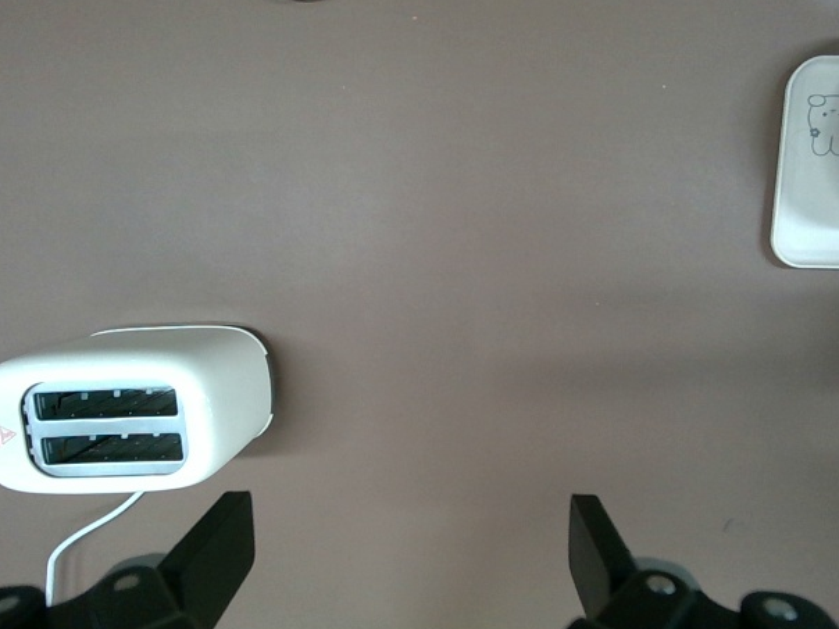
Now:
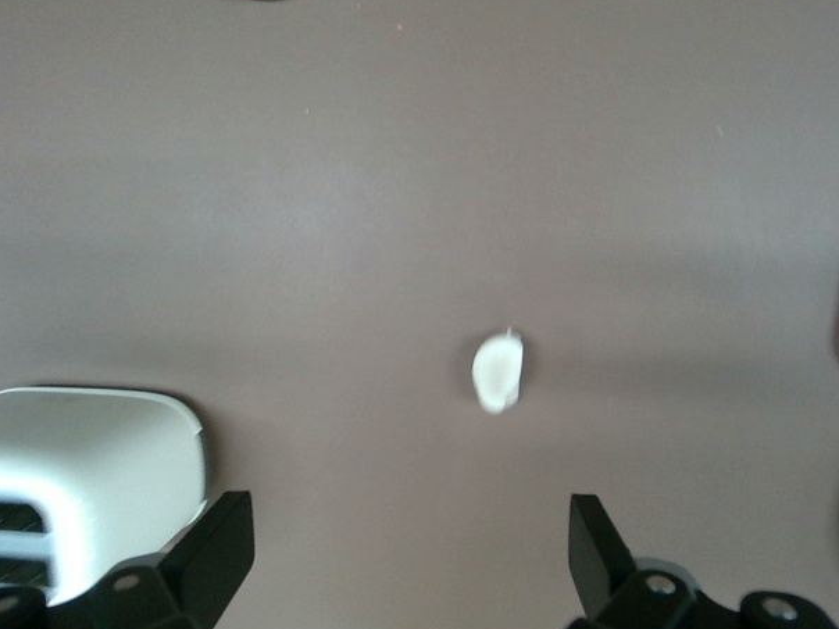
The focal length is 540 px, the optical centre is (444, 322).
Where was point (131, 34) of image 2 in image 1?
[196, 33]
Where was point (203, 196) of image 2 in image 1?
[261, 161]
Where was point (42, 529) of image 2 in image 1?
[172, 413]
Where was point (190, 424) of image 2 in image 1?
[261, 348]
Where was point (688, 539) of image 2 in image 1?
[665, 409]
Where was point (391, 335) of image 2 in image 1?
[420, 263]
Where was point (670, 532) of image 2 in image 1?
[651, 405]
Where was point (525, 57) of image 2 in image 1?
[513, 37]
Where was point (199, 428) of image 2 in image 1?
[265, 353]
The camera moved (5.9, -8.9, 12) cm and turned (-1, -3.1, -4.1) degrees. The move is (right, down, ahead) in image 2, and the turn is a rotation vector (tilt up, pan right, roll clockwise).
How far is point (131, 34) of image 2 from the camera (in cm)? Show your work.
Match in image 1: (196, 33)
Lens distortion: small
With the camera's turn undone = (196, 33) rotated by (1, 3.1, 4.1) degrees = (249, 11)
Parallax in x = 249 - 131 = 118 px
Pixels from centre = 249 - 444 = -195 px
Depth = (focal length * move right - pixels from centre * move ahead) / parallax = (540 * 5.9 - (-195) * 12) / 118 = (3186 - (-2340)) / 118 = 5526 / 118 = 46.8 cm
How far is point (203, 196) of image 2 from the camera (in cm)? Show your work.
Match in image 1: (261, 161)
Lens distortion: small
With the camera's turn undone = (261, 161) rotated by (1, 3.1, 4.1) degrees = (304, 142)
Parallax in x = 304 - 203 = 101 px
Pixels from centre = 304 - 444 = -140 px
Depth = (focal length * move right - pixels from centre * move ahead) / parallax = (540 * 5.9 - (-140) * 12) / 101 = (3186 - (-1680)) / 101 = 4866 / 101 = 48.2 cm
